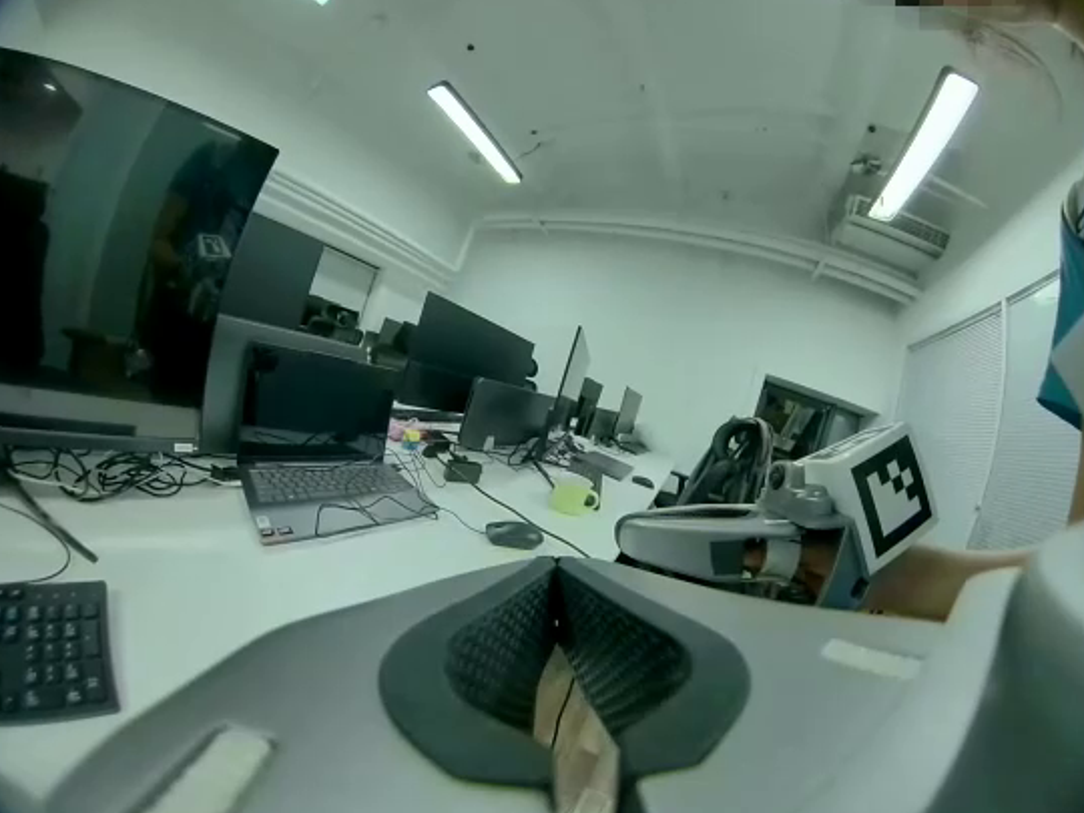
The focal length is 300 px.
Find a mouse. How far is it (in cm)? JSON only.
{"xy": [514, 534], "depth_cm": 52.5}
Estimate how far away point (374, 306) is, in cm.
318.7
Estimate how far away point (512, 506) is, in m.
0.690
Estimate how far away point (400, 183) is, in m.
2.496
